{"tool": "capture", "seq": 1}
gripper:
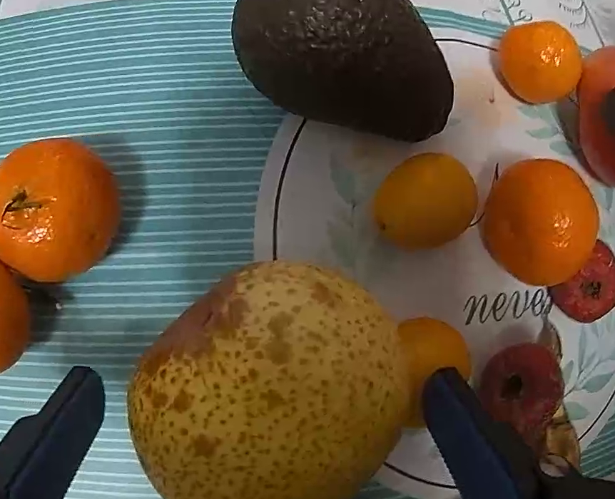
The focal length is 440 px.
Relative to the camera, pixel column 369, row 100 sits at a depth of 114 mm.
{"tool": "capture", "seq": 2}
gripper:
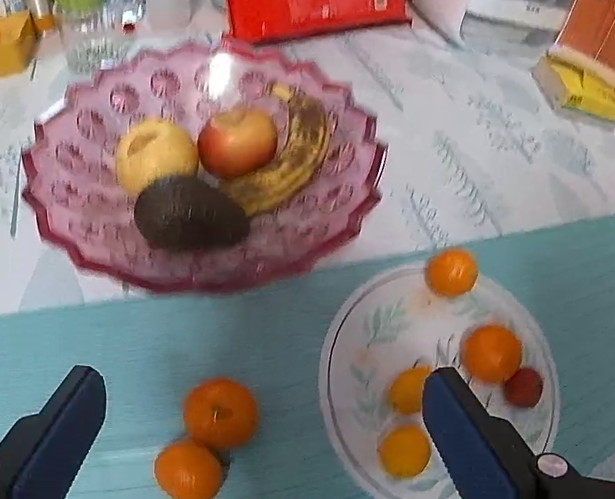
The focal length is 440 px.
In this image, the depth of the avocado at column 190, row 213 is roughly 279 mm.
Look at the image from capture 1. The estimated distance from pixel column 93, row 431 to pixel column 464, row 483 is 90 mm.
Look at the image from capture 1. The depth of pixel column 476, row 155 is 159 mm.
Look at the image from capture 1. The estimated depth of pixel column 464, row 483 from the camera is 85 mm.
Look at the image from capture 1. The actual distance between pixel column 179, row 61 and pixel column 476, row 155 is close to 117 mm.
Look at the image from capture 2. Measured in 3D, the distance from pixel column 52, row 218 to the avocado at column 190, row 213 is 96 mm.
